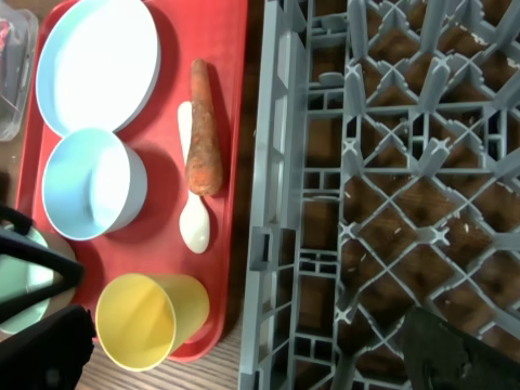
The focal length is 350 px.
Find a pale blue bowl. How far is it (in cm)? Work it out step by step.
Pixel: (92, 185)
Edge pixels: (43, 200), (142, 163)
Size in the image = √((142 − 43)² + (200 − 163)²) = 106 px
True size ≈ 11.9 cm
Distance from the camera = focal length × true size / size in the image = 350 × 11.9 / 106 = 39.3 cm
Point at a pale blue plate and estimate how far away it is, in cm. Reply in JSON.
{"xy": [102, 65], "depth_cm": 42.4}
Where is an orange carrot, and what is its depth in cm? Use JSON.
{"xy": [205, 124], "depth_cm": 34.1}
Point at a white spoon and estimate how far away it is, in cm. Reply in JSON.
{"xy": [194, 224], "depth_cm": 35.2}
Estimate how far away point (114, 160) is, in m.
0.40
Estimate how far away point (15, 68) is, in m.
0.47
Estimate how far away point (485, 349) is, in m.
0.07
